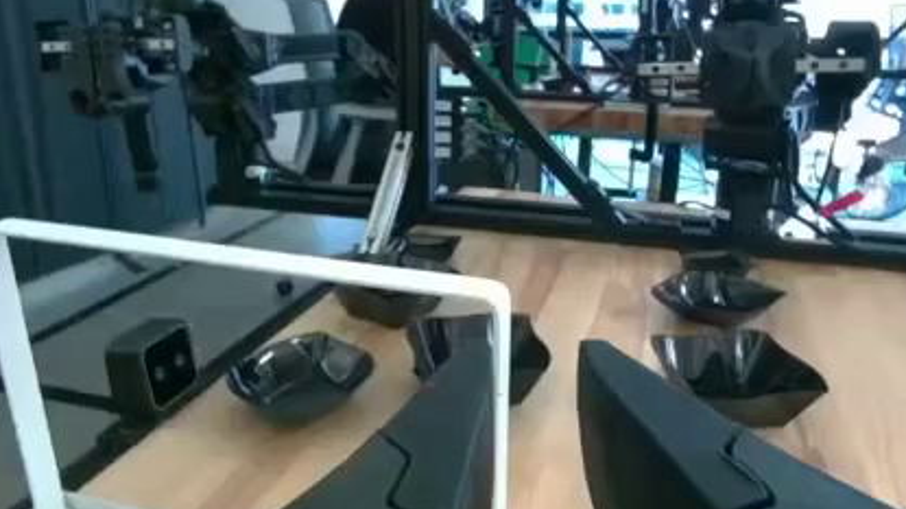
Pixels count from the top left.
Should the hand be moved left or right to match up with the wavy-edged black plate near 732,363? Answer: Right
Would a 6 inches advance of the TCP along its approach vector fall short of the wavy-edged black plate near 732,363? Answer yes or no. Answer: Yes
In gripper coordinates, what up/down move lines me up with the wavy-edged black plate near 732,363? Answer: Down: 6.8 inches
